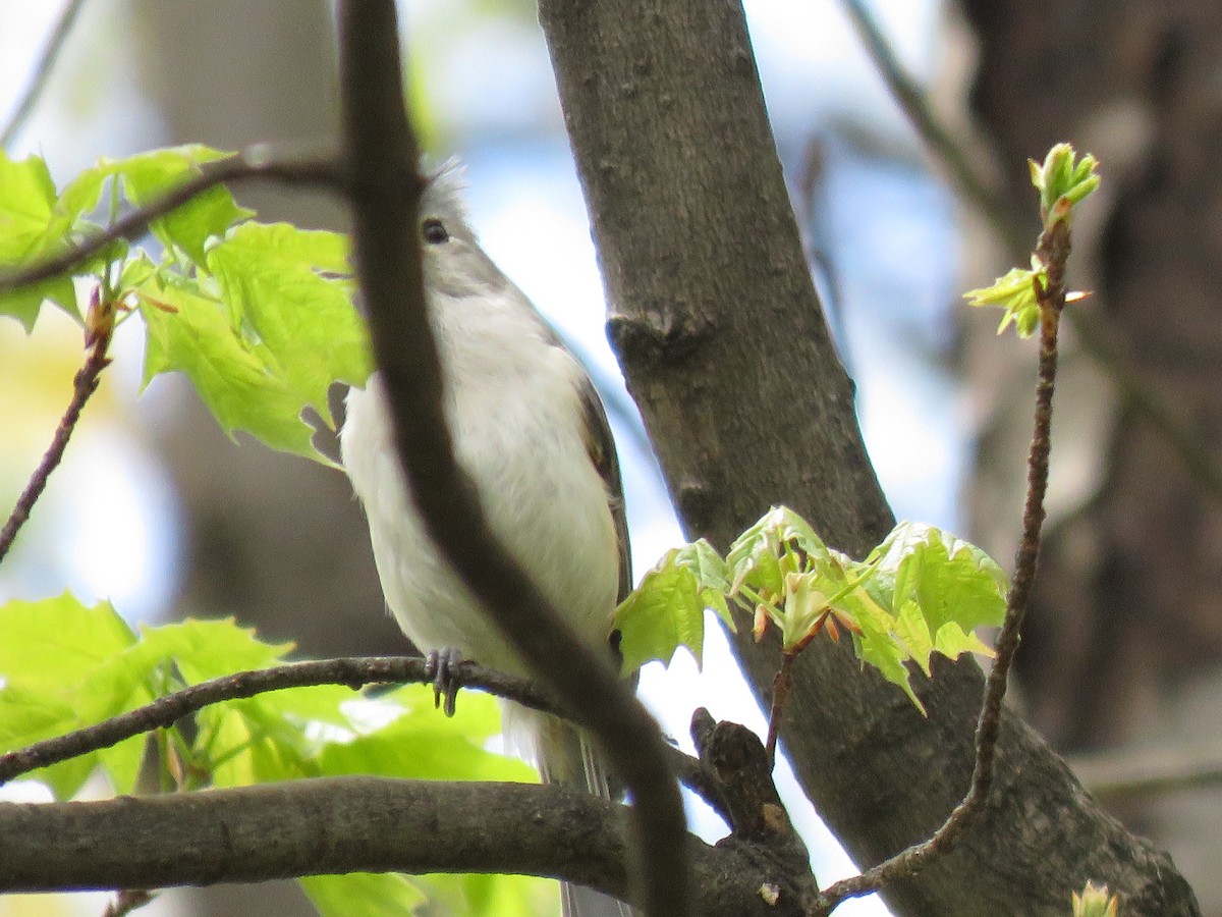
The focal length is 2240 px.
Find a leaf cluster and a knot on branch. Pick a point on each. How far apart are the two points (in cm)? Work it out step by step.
Leaf cluster: pixel (821, 594), depth ~ 41.5 cm
Knot on branch: pixel (753, 803), depth ~ 44.5 cm
Offset in the image plane ~ 4.5 cm
Depth offset = 44.5 - 41.5 = 3.0 cm
Distance = sqrt(offset in the image plane**2 + depth offset**2) = sqrt(4.5**2 + 3.0**2) = 5.4 cm
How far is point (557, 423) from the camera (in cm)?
63.3
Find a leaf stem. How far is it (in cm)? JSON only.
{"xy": [778, 703], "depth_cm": 42.3}
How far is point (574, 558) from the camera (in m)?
0.631
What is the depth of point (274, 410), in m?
0.451
